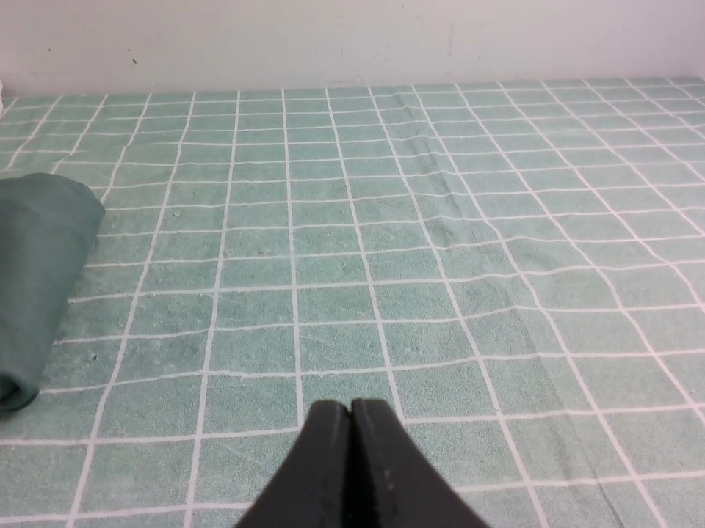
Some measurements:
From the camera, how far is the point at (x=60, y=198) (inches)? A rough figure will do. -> about 16 inches
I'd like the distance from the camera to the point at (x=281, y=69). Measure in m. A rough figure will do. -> about 0.74 metres
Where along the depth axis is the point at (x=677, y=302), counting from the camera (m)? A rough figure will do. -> about 0.40 metres
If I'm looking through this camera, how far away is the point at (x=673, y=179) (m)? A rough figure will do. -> about 0.55 metres
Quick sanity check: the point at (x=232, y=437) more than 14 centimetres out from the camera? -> yes
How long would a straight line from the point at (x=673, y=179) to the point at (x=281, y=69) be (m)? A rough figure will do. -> about 0.41 metres
